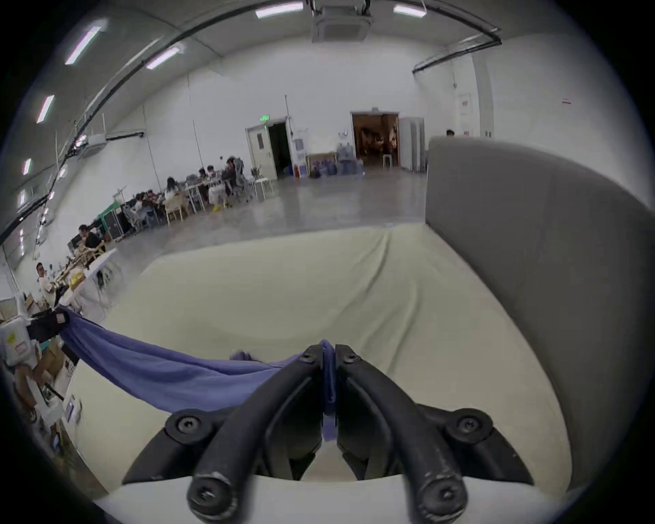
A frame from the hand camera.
Operator: How far into the scene is the point at (477, 375), counting from the camera?
Robot: 0.33 m
Operator: Please report the distance between the lens and the point at (301, 109).
Robot: 4.95 m
Operator: Tell me which of the point at (458, 347) and the point at (389, 147) sits nearer to the lens.
Robot: the point at (458, 347)
Operator: What's the depth of the point at (363, 145) in this frame?
Robot: 6.42 m
